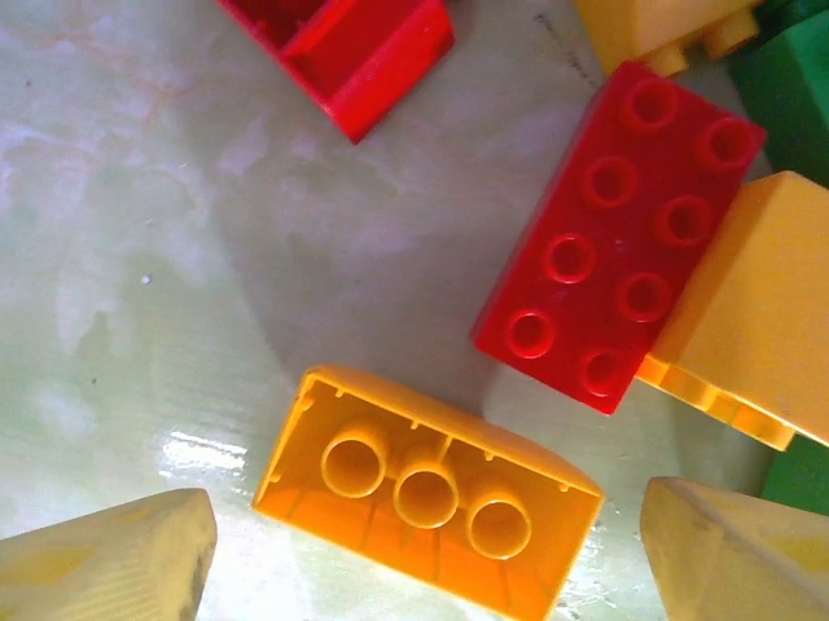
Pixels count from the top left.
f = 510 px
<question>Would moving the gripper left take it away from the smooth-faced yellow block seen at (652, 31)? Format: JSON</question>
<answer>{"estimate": true}</answer>
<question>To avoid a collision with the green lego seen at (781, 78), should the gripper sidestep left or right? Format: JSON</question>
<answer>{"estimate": "left"}</answer>
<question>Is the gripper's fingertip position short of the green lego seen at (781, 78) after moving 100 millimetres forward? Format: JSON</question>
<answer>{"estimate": false}</answer>
